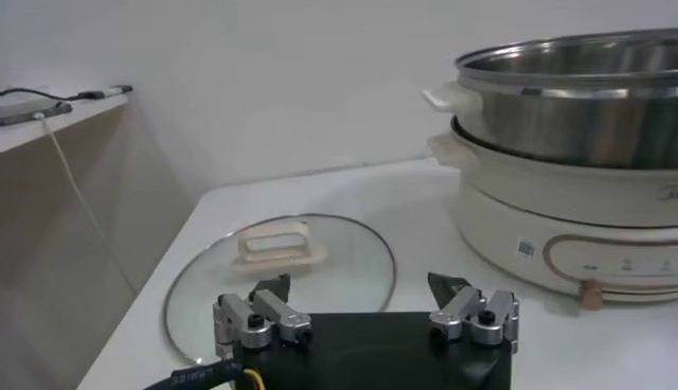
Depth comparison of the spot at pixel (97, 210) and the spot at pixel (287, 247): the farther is the spot at pixel (97, 210).
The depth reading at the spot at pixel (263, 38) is 61 cm.
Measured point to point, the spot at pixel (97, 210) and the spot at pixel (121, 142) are 17 cm apart.
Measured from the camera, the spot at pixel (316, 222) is 54 cm away.
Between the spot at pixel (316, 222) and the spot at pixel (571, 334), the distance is 35 cm.
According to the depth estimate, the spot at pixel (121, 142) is 68 cm from the camera.
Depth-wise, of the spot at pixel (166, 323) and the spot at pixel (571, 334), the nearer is the spot at pixel (571, 334).
